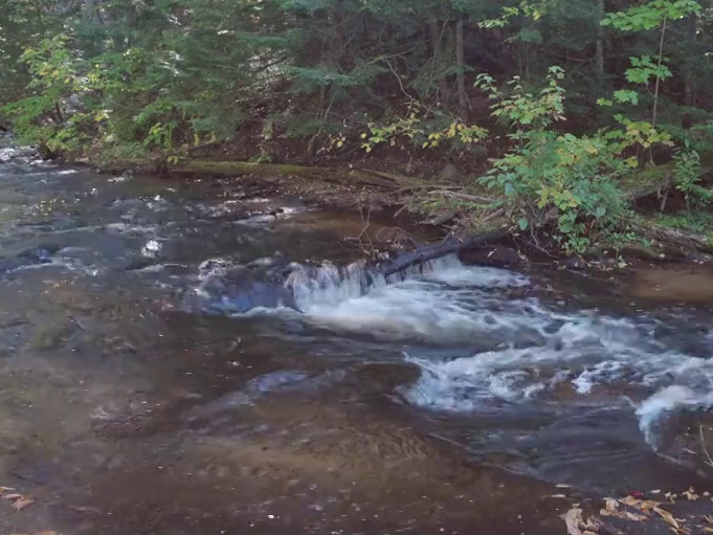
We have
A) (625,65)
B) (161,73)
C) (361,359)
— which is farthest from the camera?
(161,73)

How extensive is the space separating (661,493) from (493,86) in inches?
372

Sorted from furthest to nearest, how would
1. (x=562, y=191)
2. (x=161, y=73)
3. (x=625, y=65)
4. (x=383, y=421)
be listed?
1. (x=161, y=73)
2. (x=625, y=65)
3. (x=562, y=191)
4. (x=383, y=421)

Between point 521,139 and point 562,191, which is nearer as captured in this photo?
point 562,191

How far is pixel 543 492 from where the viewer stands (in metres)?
5.20

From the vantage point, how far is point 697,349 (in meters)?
7.69

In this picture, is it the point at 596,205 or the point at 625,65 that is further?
the point at 625,65

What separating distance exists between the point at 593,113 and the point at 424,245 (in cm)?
472

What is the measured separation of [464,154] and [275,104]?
5.93m

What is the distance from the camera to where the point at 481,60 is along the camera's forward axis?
609 inches

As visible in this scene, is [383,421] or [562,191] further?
[562,191]

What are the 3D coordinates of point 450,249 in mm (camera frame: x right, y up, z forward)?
(1543, 287, 11076)

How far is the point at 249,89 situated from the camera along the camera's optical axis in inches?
670

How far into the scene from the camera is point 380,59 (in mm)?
14222

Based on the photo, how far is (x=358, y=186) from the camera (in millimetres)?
15495

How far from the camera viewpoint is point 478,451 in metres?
5.90

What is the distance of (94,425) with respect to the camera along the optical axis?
21.5 feet

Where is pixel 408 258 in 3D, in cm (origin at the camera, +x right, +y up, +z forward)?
(84, 14, 1073)

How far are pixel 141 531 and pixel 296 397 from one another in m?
2.27

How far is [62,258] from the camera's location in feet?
39.2

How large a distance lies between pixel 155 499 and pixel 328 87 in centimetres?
1212

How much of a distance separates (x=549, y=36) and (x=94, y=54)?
13.1 metres

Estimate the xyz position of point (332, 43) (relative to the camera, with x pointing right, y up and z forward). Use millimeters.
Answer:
(-442, 4732, 15022)
